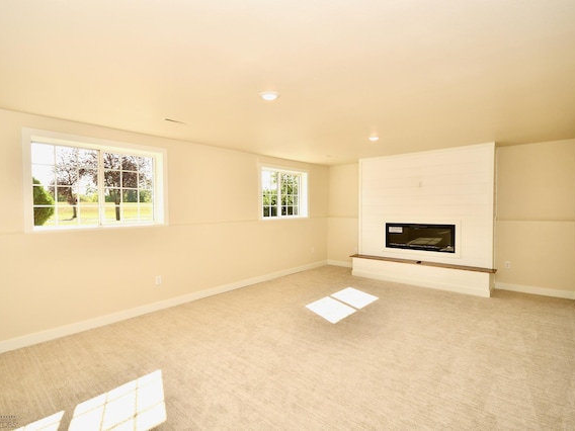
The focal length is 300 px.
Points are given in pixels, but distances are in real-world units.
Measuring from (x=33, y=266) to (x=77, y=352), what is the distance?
103 cm

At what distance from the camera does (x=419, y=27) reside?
5.46 feet

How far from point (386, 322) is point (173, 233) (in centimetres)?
309

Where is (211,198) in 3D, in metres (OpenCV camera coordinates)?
(-1.23, -0.27, 4.82)

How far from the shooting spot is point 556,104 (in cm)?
299

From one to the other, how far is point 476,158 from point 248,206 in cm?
387

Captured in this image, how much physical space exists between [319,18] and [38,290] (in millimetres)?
3681

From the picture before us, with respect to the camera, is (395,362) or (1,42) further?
(395,362)

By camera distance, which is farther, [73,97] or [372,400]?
[73,97]

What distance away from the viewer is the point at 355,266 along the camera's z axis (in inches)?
243

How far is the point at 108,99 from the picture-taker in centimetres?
269

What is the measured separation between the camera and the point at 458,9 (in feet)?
4.96

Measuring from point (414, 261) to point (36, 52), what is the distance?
5.72 m

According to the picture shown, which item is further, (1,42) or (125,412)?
(125,412)

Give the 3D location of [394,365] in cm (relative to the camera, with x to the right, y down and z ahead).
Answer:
(94, 132, 267)

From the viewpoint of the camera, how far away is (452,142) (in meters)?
4.72

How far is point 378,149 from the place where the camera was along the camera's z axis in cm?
521

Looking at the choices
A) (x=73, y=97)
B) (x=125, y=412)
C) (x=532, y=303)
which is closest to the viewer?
(x=125, y=412)

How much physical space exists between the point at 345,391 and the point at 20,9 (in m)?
3.04

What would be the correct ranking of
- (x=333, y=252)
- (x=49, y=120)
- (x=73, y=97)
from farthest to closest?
(x=333, y=252)
(x=49, y=120)
(x=73, y=97)

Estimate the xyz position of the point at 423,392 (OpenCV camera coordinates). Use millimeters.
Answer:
(1027, 1332, 2298)

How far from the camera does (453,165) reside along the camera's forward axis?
519 cm

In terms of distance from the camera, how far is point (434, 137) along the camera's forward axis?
4.34 meters
